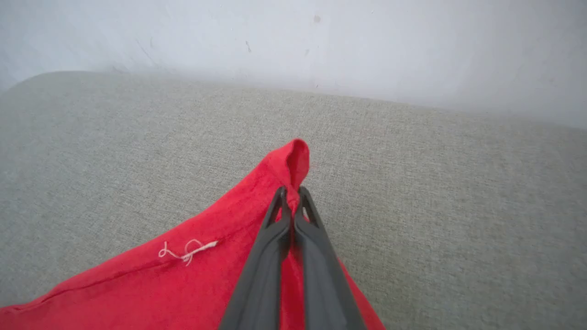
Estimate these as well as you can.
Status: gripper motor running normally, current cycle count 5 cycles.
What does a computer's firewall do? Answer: It monitors network traffic and blocks connections that its rules don't allow.
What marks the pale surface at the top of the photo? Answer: A few small dark specks
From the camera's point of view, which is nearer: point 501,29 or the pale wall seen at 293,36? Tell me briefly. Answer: Point 501,29, it seems.
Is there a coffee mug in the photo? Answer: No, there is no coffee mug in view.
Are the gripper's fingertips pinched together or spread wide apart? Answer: Pinched together
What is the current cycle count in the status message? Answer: The current cycle count is 5 cycles.
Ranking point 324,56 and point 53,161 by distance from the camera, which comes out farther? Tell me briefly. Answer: Point 324,56, I'd say.
